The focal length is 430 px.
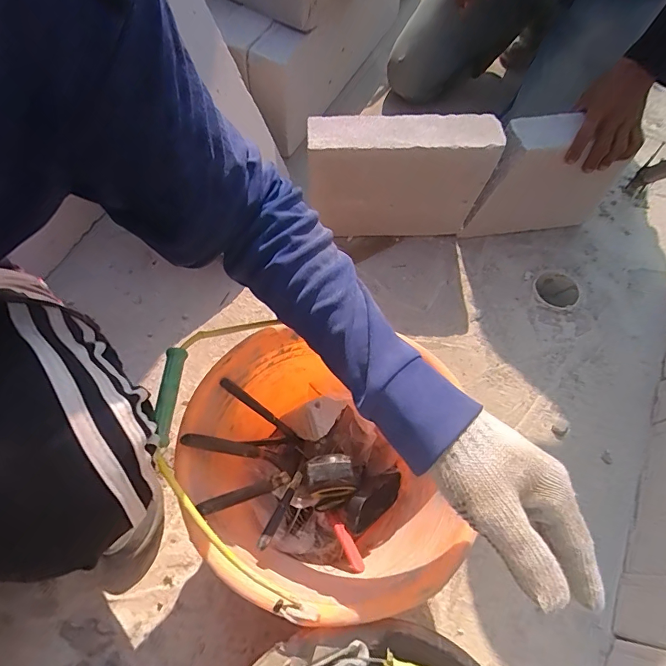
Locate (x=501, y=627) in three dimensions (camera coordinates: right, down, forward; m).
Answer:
(0.211, 0.369, 0.542)

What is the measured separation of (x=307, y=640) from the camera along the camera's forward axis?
36.9cm

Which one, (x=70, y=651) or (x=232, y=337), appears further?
(x=232, y=337)

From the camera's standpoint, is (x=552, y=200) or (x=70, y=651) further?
(x=552, y=200)

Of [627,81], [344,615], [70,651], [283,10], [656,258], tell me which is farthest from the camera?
[656,258]

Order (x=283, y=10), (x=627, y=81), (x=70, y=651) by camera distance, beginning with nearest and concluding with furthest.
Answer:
(x=70, y=651) < (x=627, y=81) < (x=283, y=10)

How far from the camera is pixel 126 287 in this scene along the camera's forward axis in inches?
28.97

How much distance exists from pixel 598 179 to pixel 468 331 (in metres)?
0.318

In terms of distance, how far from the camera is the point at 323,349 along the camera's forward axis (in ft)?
1.209

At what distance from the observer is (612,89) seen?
670 mm

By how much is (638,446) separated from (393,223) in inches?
20.57

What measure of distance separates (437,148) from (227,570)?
0.592 meters

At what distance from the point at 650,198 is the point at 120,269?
101.5 cm

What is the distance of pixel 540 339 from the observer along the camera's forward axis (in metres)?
0.725

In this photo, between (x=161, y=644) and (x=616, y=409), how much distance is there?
27.62 inches

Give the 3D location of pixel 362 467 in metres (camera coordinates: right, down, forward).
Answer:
(0.037, 0.168, 0.539)

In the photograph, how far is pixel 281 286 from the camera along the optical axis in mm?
355

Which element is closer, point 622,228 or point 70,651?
point 70,651

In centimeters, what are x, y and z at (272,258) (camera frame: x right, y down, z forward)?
(-4.9, -6.0, 34.9)

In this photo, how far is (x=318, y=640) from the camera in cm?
36.7

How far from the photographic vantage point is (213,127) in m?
0.278

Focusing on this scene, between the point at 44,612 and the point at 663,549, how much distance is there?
2.420ft

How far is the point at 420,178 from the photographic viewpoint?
2.272ft
